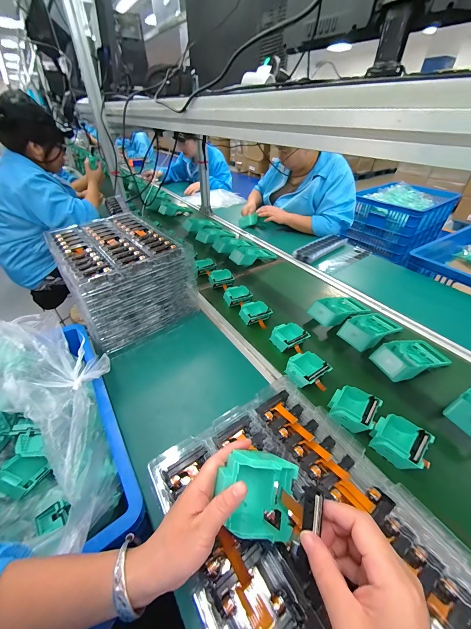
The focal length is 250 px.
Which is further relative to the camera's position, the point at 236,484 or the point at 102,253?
the point at 102,253

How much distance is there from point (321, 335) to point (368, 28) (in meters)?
0.583

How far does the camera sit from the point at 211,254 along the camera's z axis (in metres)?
1.111

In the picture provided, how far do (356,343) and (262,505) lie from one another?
463 millimetres

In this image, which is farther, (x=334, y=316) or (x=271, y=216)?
(x=271, y=216)

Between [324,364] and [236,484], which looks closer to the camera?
[236,484]

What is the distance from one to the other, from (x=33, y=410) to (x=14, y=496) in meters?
0.159

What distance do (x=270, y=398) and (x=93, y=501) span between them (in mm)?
302

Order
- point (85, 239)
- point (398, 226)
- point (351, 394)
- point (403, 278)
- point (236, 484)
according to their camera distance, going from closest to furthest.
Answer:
1. point (236, 484)
2. point (351, 394)
3. point (85, 239)
4. point (403, 278)
5. point (398, 226)

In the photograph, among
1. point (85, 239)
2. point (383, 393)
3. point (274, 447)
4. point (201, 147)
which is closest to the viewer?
point (274, 447)

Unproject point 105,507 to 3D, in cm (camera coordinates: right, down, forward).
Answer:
(-19.8, 29.3, 38.2)

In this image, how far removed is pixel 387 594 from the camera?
166mm

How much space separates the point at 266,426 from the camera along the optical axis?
0.404 meters

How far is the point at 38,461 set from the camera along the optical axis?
1.534 feet

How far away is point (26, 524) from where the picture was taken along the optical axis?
412 millimetres

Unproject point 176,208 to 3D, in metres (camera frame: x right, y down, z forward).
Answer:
(-0.354, -0.630, 1.498)

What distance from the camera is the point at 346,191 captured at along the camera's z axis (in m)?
1.173

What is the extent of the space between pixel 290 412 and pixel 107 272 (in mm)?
471

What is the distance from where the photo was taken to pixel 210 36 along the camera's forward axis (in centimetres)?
77.1

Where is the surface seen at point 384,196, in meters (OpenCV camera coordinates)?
(1.089, -0.862, 1.840)

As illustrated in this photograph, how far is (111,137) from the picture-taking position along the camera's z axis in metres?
1.077

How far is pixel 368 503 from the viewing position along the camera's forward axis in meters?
0.323

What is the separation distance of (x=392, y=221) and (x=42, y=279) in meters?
2.111
